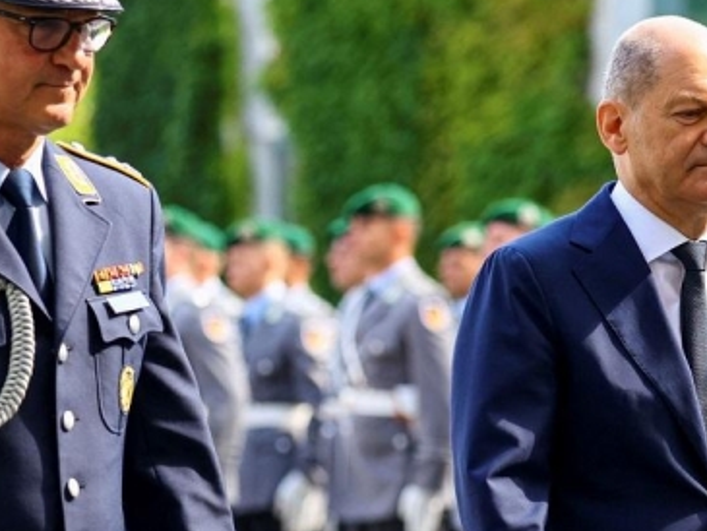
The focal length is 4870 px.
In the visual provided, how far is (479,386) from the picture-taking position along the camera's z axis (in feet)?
25.6

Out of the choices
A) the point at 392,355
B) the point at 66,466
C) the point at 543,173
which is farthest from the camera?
the point at 543,173

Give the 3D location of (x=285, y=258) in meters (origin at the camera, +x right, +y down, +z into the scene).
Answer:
(-0.32, -0.03, 23.07)

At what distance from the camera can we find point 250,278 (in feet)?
74.2

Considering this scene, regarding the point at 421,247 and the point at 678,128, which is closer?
the point at 678,128

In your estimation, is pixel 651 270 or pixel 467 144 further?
pixel 467 144

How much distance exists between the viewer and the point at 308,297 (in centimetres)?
2194

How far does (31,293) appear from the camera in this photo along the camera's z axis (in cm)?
741

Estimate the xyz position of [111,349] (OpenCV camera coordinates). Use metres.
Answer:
(-0.37, 0.13, 7.55)

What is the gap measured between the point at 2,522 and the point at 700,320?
4.51 feet

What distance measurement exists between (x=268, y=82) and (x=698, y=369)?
28233 mm

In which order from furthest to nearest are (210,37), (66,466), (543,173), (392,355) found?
(210,37) → (543,173) → (392,355) → (66,466)

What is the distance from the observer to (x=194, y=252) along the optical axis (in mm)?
22769

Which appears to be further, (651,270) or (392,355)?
(392,355)

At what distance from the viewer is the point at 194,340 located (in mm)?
20664

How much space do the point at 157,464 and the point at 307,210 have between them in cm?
2772

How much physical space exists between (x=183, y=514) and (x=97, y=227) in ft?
1.56

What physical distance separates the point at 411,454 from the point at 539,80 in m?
11.8

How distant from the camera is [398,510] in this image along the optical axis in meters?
20.1

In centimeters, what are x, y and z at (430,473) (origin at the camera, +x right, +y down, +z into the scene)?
(31, 84, 1963)

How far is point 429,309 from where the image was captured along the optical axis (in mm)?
19865

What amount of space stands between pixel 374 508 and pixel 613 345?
40.4 ft

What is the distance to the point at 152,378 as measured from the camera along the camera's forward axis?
774 cm
